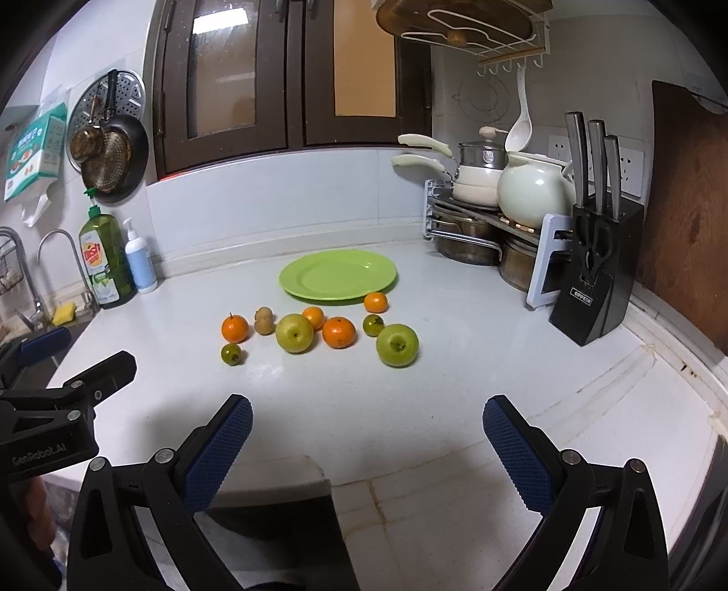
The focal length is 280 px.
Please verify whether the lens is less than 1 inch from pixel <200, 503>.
no

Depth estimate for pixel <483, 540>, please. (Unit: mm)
150 millimetres

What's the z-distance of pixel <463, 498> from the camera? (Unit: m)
0.186 metres

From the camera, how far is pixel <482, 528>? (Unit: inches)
6.3 inches

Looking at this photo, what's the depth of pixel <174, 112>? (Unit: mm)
447 millimetres

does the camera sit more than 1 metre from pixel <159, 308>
no

